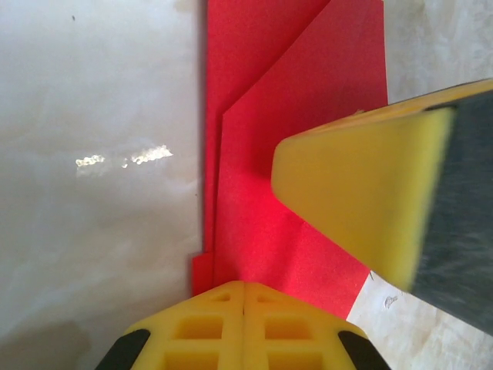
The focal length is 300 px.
[request] Tell me whether the paper at [293, 115] is left or right of the end effector.
[reply] right
[request] by how far is the paper at [293, 115] above or below the gripper axis in the wrist cam image
Use centimetres. A rough figure will do.
[reply] up 5 cm
[request] How much farther forward along the tool axis is the paper at [293, 115] than the fingertips in centimetres? A rough figure will do.
[reply] about 3 cm
